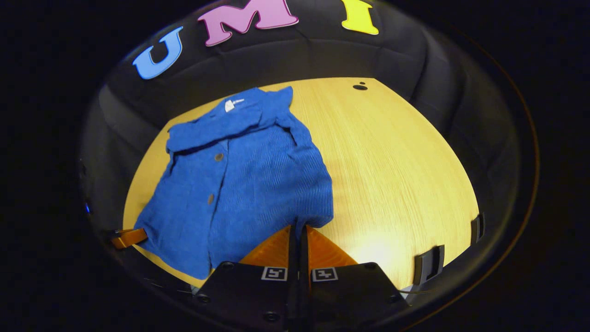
distance camera the spot at pixel [329, 238]
In centimeters, please.
17.9 centimetres
Next, the distance between the spot at pixel [350, 233] and the spot at pixel [258, 155]. In centimeters, please.
23.0 centimetres
Which is the more faraway one, the spot at pixel [258, 147] or the spot at pixel [274, 100]?
the spot at pixel [274, 100]
depth of the spot at pixel [258, 155] relative to the spot at pixel [196, 226], how much more
In centimeters, please.
8.5 centimetres
Could you estimate how far the spot at pixel [350, 233] is from the camera? In centimeters, please.
17.8 centimetres
I'd like the distance from the camera to the spot at pixel [328, 157]. In centimeters, please.
26.5 centimetres
Measure the straight-line distance from the spot at pixel [274, 100] to the spot at pixel [196, 226]. In centimeters, please.
43.6 centimetres
